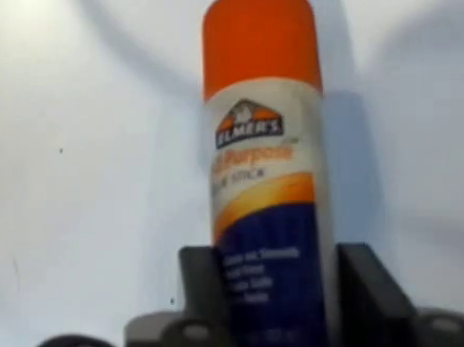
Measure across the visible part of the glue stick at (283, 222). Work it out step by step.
Physical size ≈ 2.5 cm
Opposite edges: (213, 229), (328, 218)
Size in pixels = √((328 − 213)² + (229 − 218)²) = 116 px
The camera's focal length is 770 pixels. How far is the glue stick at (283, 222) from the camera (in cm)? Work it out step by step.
Distance = focal length × physical size ÷ size in pixels = 770 × 2.5 ÷ 116 = 16.6 cm
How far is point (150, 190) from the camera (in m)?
0.259
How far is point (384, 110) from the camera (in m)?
0.244
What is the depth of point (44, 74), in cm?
24.8
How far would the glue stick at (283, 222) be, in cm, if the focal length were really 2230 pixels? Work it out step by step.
Distance = focal length × physical size ÷ size in pixels = 2230 × 2.5 ÷ 116 = 48.1 cm
